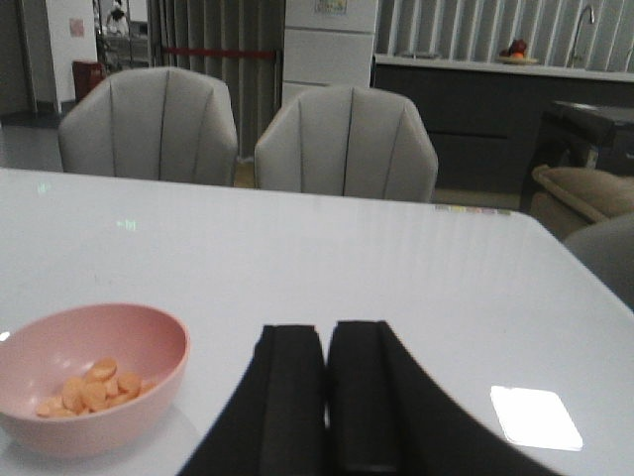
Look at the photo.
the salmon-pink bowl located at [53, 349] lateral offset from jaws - 0.202m left
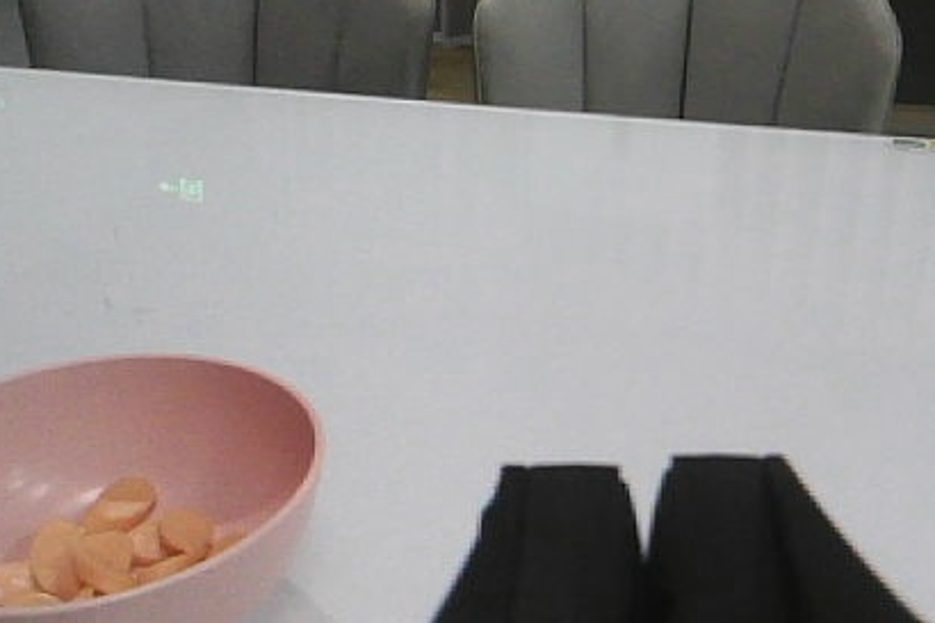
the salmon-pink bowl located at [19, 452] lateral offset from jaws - 0.202m left
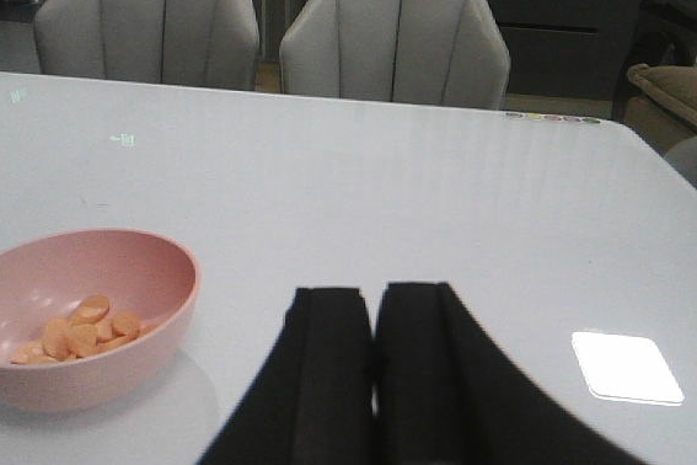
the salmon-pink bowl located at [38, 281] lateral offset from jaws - 0.201m left
